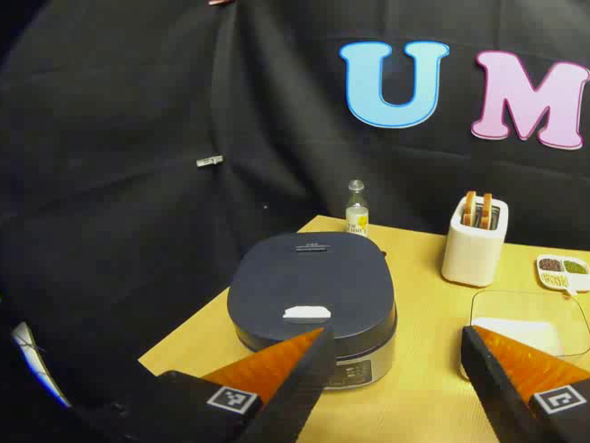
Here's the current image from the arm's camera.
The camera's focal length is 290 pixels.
Can you tell how far the point at <313, 220> is from the camera in centimeters? 100.9 centimetres
Is the point at <200, 222> less than 70 centimetres away from where the picture was taken? Nope
Checking: how far is the point at <179, 314> from my camera right now in centimeters? 101.6 centimetres
